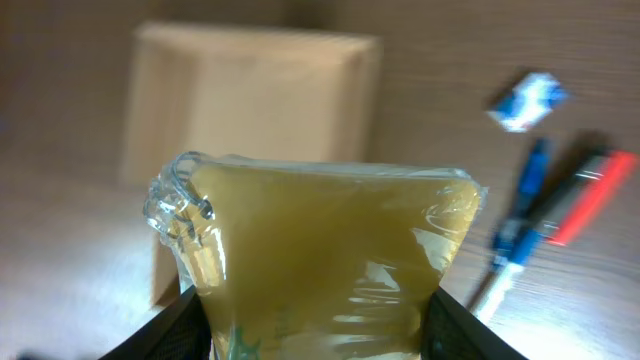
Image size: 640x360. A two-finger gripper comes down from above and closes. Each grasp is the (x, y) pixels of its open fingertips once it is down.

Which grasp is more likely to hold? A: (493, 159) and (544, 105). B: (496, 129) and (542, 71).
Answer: B

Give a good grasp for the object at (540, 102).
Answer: [[508, 79], [542, 123]]

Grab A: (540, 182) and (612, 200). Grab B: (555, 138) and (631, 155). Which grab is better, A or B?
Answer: A

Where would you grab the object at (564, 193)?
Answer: [[541, 192], [596, 220]]

